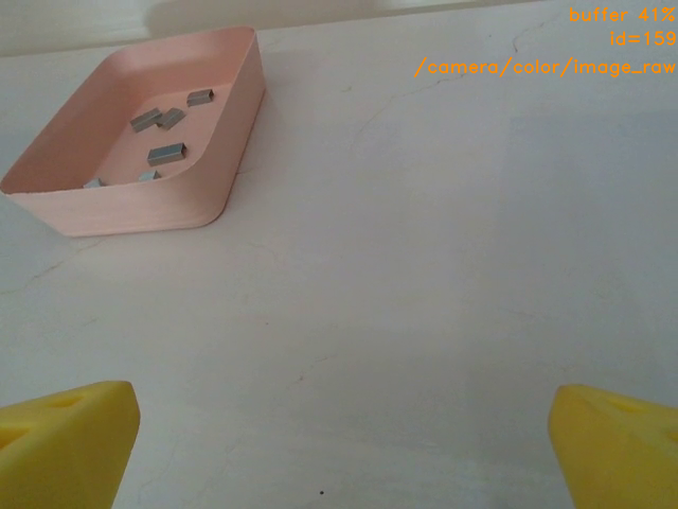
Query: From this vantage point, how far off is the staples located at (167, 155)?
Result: ~29.3 cm
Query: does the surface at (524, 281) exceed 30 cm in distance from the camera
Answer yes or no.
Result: no
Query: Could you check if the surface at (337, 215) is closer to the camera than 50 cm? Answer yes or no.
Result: yes
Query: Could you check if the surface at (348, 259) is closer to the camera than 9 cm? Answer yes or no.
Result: no
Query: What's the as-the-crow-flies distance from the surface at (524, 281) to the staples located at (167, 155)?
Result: ~24.5 cm
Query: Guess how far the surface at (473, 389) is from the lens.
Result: ~15.8 cm
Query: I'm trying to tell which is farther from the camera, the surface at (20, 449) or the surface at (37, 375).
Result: the surface at (37, 375)
